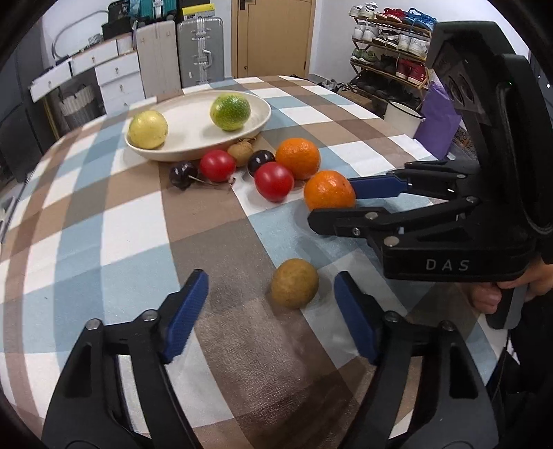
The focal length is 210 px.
Pixel (310, 318): more than 20 cm from the lens or not?
No.
Find the distance between pixel (186, 363) and pixel (343, 144). Give it in centimetres. Digits only.
27.8
which one is more distant pixel (122, 92) or pixel (343, 144)
pixel (122, 92)
